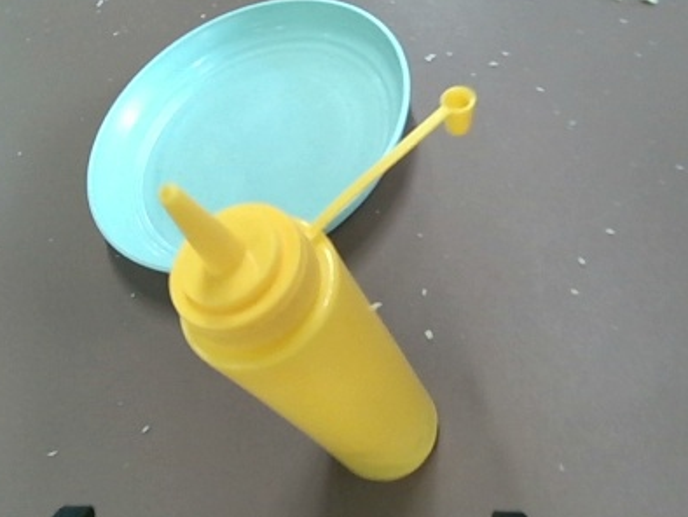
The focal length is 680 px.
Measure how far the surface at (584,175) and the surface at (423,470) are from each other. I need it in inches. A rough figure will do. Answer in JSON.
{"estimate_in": 6}

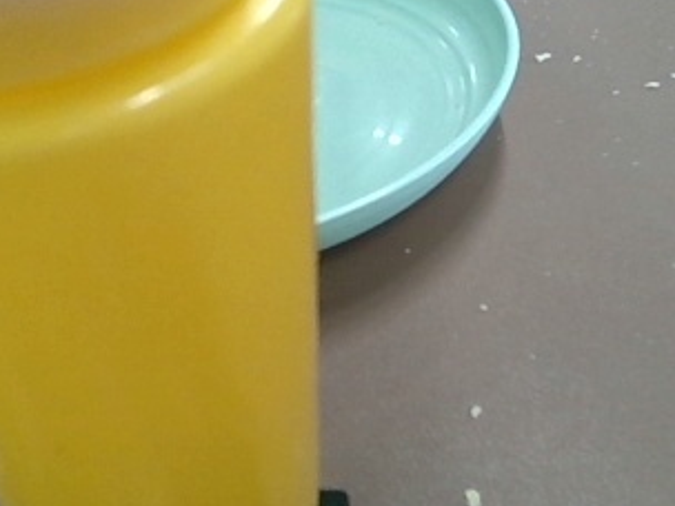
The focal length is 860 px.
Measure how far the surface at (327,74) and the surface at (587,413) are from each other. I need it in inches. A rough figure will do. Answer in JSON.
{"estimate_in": 6}

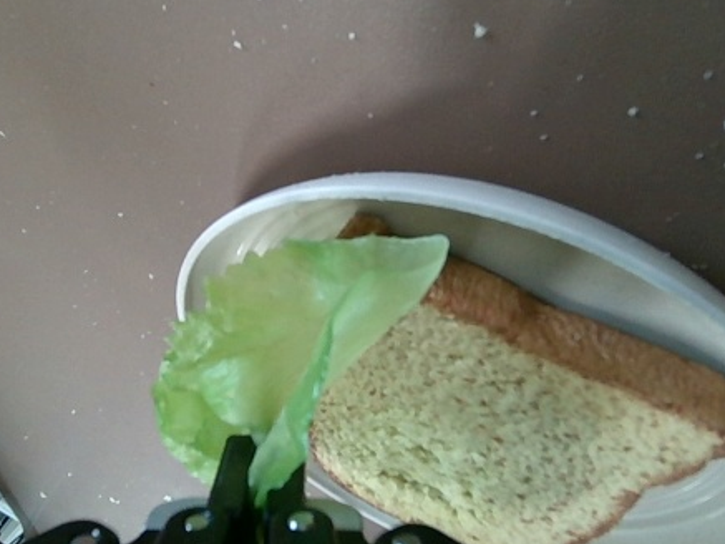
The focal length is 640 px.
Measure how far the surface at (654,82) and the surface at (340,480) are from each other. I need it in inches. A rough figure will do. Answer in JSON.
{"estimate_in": 8}

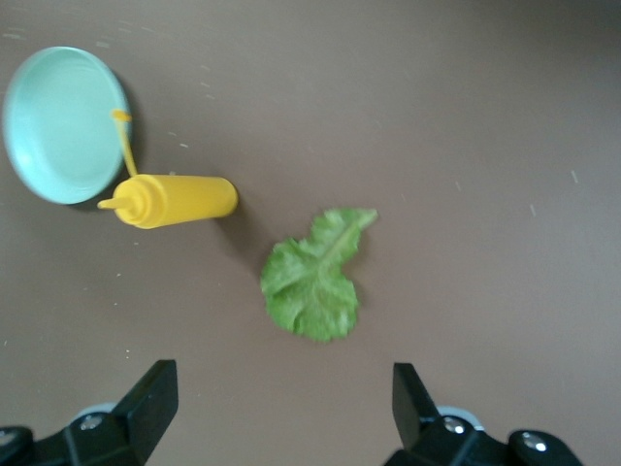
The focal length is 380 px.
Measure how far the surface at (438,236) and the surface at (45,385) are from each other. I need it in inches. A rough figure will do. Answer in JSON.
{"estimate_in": 24}

